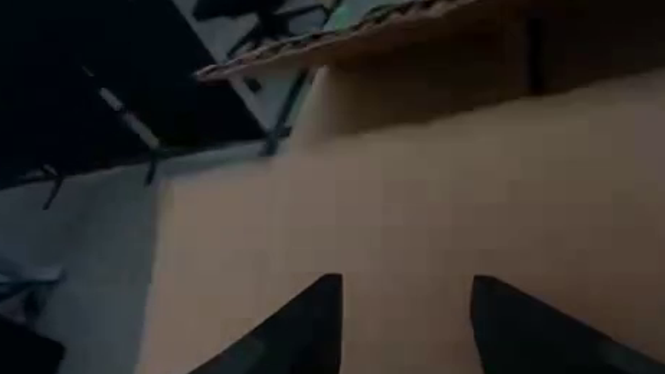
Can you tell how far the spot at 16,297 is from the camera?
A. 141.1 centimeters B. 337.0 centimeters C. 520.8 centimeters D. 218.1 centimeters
D
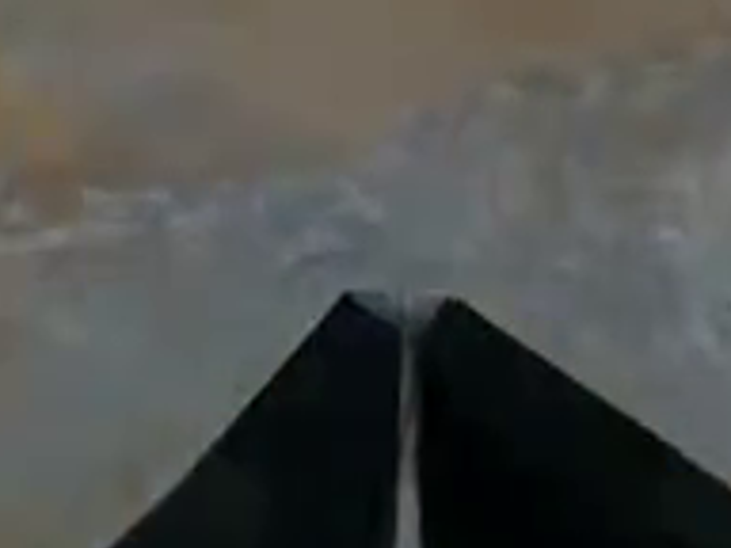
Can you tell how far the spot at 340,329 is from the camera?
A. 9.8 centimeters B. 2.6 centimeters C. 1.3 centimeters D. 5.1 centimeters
A
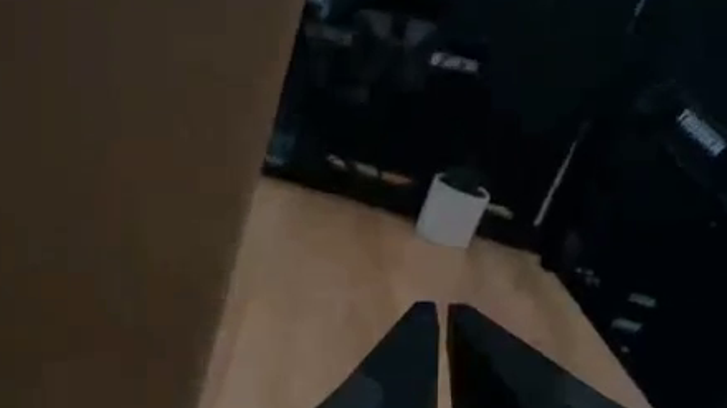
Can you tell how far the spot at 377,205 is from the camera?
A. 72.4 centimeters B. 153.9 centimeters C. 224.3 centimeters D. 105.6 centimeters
A
